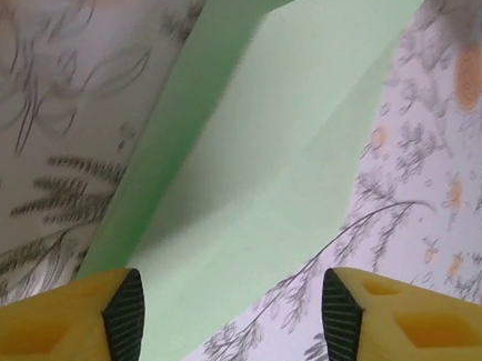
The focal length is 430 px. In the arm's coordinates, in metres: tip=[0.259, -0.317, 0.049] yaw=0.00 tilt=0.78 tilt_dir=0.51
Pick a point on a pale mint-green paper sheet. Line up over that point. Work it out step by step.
Pale mint-green paper sheet: pixel (232, 201)
Going straight down, the gripper lands at: (148, 244)
Gap right in the picture ≈ 0.031 m
Gap up in the picture ≈ 0.007 m
Picture right, in the arm's axes = (cos(yaw), sin(yaw)) = (cos(0.00), sin(0.00)) = (1.000, 0.000)
Picture up, in the arm's axes = (-sin(yaw), cos(yaw)) = (0.000, 1.000)
Move = gap right × picture right + gap up × picture up = 0.031 × (1.000, 0.000) + 0.007 × (0.000, 1.000) = (0.031, 0.007) m
Target = tip + move = (0.259, -0.317) + (0.031, 0.007) = (0.290, -0.310) m
Distance to move = √(0.031² + 0.007²) = 0.032 m
Lined up before moving (within 0.02 m)? 0.032 ≥ 0.02, so no
